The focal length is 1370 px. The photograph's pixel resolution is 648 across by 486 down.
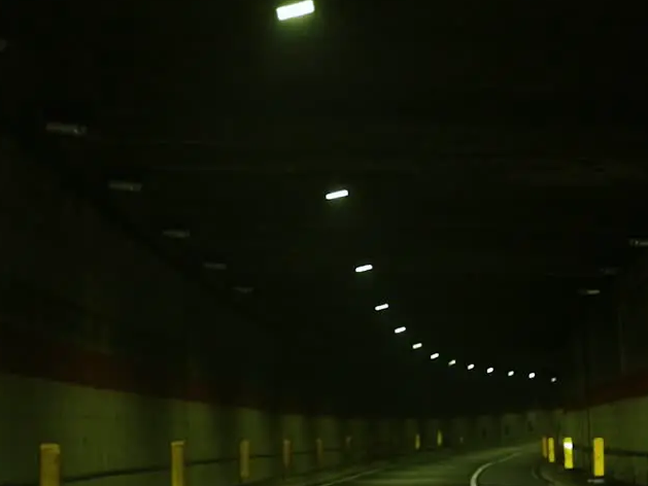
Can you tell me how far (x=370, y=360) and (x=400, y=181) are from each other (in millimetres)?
52586

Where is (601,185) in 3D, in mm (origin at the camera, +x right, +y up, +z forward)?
(5173, 1064, 25888)

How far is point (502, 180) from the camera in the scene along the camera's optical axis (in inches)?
977

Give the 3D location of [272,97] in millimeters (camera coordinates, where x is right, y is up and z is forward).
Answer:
(-729, 2055, 19380)

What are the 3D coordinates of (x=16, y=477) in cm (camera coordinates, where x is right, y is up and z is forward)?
(-481, -367, 2117)

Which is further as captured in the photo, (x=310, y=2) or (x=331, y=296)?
(x=331, y=296)

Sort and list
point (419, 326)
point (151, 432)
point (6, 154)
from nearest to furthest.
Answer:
point (6, 154), point (151, 432), point (419, 326)

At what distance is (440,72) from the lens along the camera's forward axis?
59.1ft

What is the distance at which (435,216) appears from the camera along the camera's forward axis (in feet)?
97.6

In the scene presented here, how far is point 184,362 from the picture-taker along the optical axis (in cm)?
3800

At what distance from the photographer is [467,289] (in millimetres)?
44618

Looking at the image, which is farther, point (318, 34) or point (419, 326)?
point (419, 326)

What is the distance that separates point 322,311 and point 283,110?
31.7 metres

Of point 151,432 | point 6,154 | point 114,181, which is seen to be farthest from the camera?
point 151,432

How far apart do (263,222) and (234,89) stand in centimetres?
1172

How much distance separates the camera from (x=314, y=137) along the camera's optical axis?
21.5m

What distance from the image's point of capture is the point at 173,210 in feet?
93.9

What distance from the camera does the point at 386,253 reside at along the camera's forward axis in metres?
35.1

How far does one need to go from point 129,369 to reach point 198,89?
42.6 ft

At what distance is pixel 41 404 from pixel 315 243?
11.8m

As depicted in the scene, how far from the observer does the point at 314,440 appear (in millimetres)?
66940

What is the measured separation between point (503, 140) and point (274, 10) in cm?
713

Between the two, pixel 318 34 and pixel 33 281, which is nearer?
pixel 318 34
